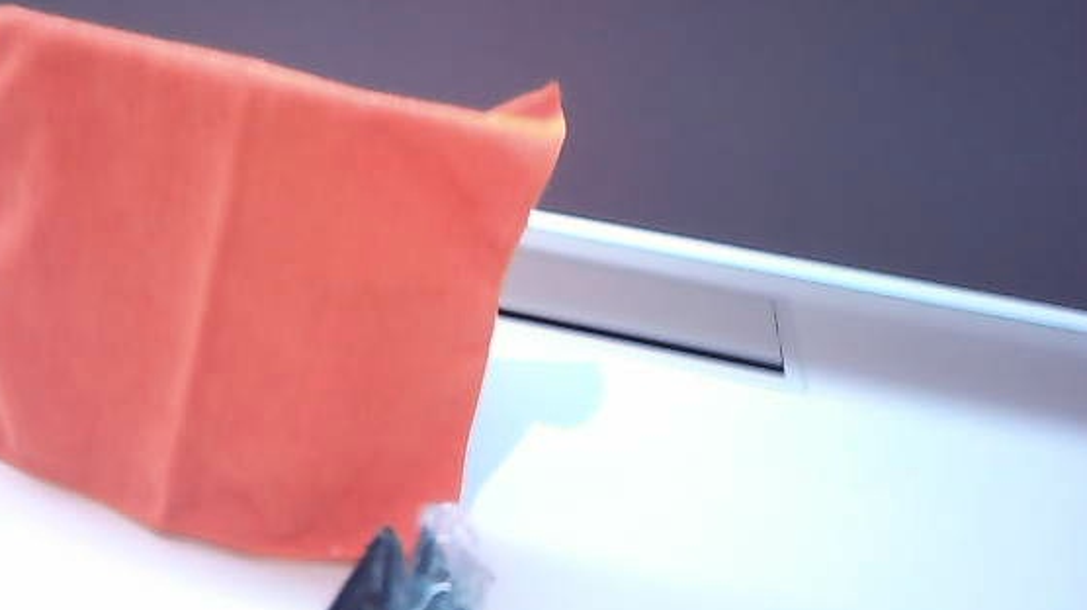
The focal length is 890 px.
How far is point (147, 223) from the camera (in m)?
0.438
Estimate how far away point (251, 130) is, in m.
0.415
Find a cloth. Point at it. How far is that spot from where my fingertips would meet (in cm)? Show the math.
Where the fingertips would meet: at (411, 544), depth ~ 9.6 cm
Cloth: at (231, 290), depth ~ 43.1 cm
Forward = object depth - fingertip depth = 43.1 - 9.6 = 33.5 cm
Right of the fingertips ~ -11.8 cm
Down from the fingertips ~ 0.7 cm
Distance = sqrt(forward**2 + right**2 + down**2) = sqrt(33.5**2 + (-11.8)**2 + 0.7**2) = 35.5 cm
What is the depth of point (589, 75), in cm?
67.5
